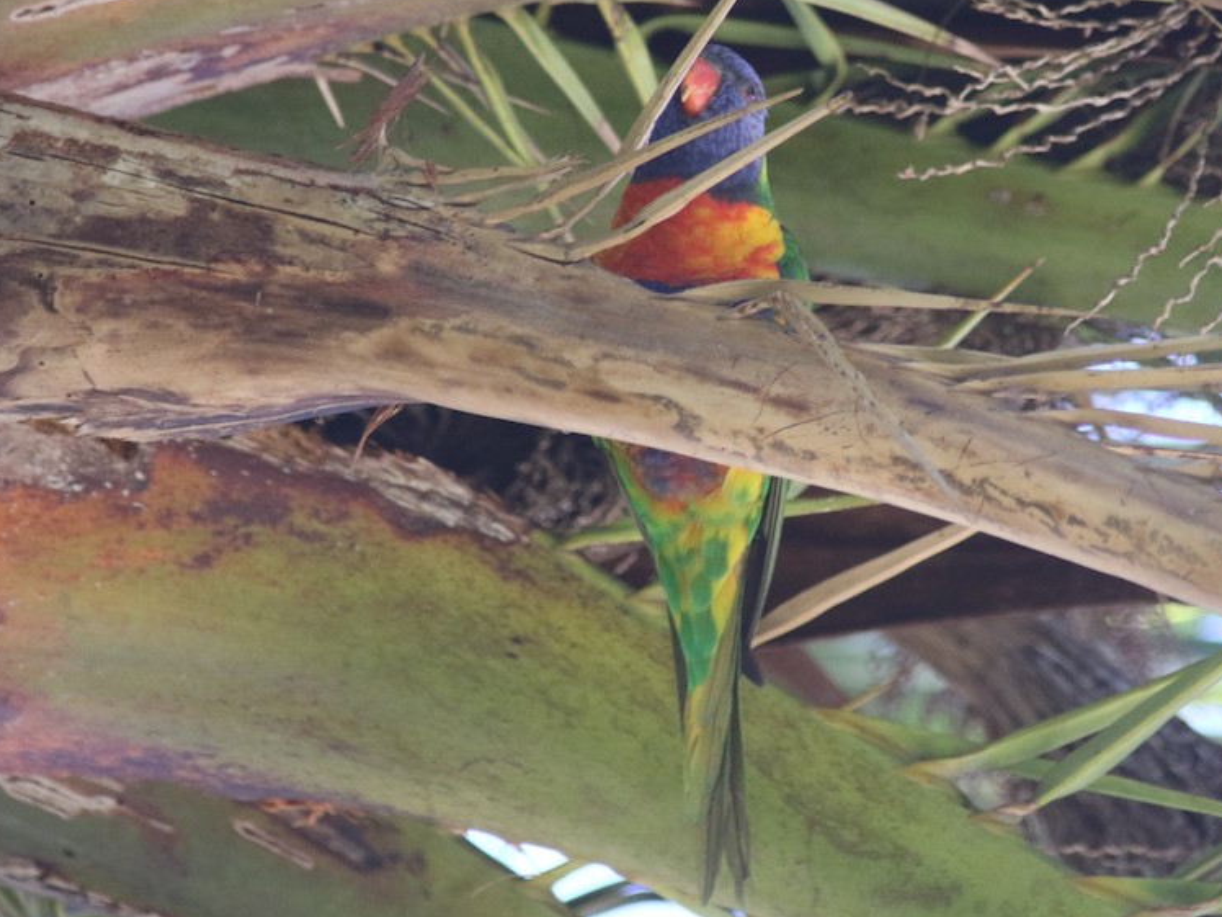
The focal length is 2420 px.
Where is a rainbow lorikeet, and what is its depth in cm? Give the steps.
Pixel: (704, 494)
Edge pixels: (704, 53), (709, 893)
Span in pixels = sqrt((709 - 704)^2 + (893 - 53)^2) = 840 px
Real span: about 27.0 cm
Distance from the camera = focal length * real span / span in pixels = 2420 * 27.0 / 840 = 77.8 cm
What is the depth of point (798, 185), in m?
0.809
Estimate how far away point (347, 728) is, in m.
0.669
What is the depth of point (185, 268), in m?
0.571
